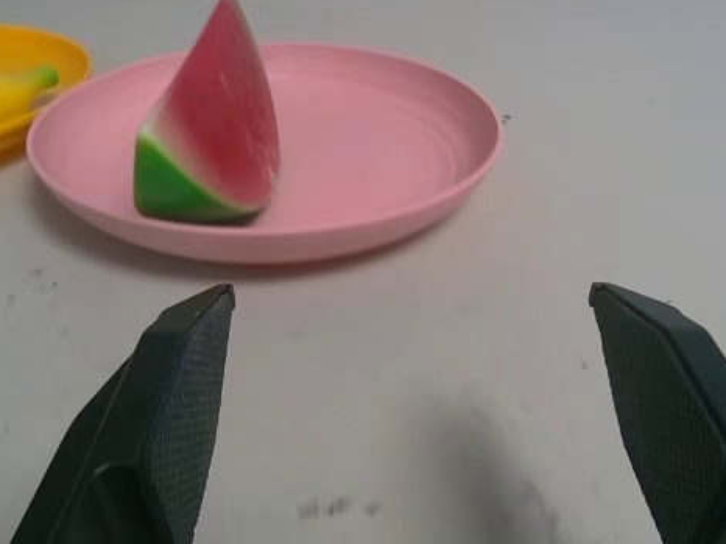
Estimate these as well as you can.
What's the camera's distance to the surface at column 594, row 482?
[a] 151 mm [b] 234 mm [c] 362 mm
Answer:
a
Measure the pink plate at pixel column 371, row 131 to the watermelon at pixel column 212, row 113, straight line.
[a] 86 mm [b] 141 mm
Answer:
a
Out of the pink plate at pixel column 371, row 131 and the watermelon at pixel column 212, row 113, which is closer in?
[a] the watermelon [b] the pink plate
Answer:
a
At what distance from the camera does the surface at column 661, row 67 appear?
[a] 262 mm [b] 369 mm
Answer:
b
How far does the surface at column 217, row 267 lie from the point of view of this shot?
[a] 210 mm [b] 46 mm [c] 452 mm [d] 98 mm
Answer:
a
